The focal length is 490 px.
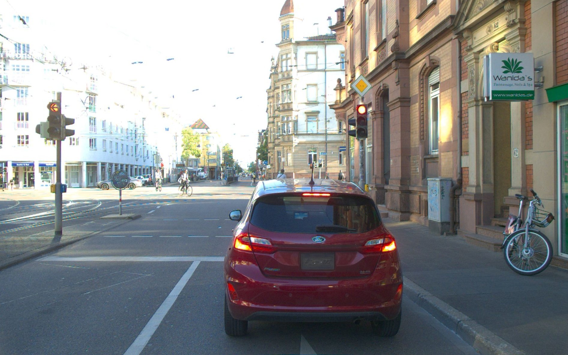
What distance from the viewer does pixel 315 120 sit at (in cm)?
6290

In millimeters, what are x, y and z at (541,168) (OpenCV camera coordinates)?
(4177, -145, 7838)

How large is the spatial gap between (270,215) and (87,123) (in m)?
67.9

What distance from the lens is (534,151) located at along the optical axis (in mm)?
8157

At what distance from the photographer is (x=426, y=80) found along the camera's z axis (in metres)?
13.6

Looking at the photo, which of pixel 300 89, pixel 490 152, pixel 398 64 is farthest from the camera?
pixel 300 89

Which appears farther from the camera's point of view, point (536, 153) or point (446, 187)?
point (446, 187)

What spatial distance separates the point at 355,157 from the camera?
20.8 metres

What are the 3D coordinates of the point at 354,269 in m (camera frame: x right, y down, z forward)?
(0.60, 0.76, 4.18)

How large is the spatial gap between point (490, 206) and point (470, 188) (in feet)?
1.94

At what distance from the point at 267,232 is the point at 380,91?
13681mm

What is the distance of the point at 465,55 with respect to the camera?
10.9 m

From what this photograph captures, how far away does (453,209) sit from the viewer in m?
11.1

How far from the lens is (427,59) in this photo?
13104 mm

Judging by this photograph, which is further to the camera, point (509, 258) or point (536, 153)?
point (536, 153)

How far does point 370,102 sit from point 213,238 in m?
9.21

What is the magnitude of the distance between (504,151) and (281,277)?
7687mm

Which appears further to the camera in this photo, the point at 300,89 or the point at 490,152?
the point at 300,89

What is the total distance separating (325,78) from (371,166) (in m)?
44.2

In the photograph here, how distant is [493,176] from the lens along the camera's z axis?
1009 centimetres

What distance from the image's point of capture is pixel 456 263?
784cm

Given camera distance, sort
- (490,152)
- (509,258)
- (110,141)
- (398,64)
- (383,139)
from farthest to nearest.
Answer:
(110,141) > (383,139) > (398,64) > (490,152) > (509,258)

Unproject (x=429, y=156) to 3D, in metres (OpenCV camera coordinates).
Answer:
(3.99, -0.56, 13.25)
